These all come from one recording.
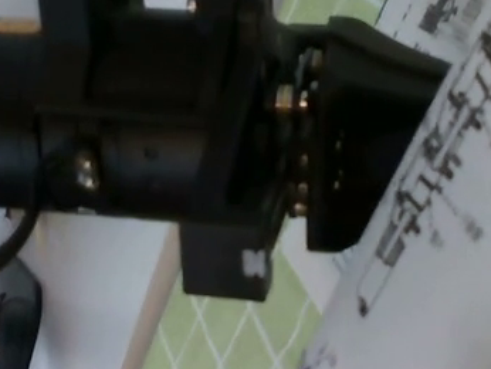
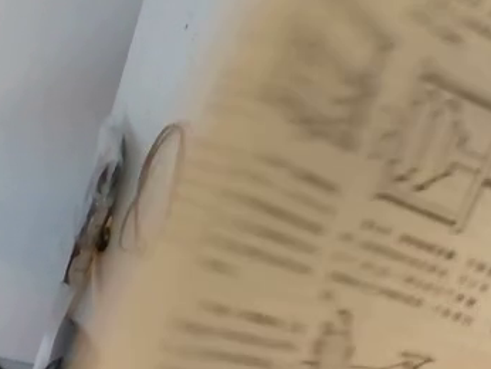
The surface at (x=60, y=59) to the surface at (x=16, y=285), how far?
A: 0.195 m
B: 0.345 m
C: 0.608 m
A

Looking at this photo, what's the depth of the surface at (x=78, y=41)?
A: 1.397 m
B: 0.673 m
B

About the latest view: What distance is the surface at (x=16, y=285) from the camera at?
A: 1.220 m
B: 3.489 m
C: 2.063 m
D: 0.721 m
D

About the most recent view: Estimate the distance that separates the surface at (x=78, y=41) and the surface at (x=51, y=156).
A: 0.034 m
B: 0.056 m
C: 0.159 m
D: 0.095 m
D

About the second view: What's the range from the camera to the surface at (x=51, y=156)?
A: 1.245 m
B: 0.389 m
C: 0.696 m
C

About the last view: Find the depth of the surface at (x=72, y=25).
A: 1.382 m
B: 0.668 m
B

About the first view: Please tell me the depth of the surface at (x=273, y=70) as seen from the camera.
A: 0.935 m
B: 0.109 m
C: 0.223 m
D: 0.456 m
C

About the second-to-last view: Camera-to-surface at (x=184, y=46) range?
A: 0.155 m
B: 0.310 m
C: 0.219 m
C

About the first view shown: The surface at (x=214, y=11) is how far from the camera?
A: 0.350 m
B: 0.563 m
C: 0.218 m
C

